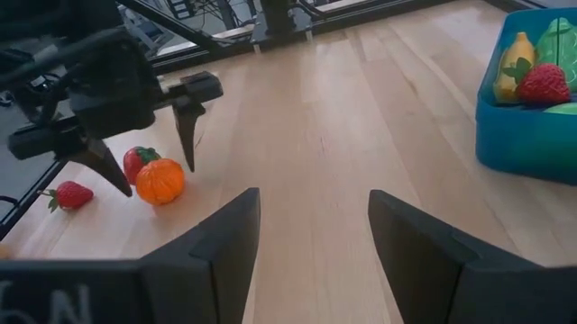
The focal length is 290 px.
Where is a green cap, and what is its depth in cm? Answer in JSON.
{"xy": [138, 160], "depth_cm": 33.9}
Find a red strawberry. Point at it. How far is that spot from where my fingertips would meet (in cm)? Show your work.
Where the fingertips would meet: pixel (315, 211), depth ≈ 10.9 cm
Red strawberry: pixel (543, 83), depth ≈ 24.1 cm
Ahead = object depth - fingertip depth = 24.1 - 10.9 = 13.2 cm
Right of the fingertips ≈ 20.3 cm
Down from the fingertips ≈ -8.4 cm
Total distance = sqrt(ahead^2 + right^2 + down^2) = sqrt(13.2^2 + 20.3^2 + (-8.4)^2) = 25.6 cm
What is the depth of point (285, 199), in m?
0.287
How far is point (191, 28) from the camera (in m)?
0.598
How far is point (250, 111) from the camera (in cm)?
43.3
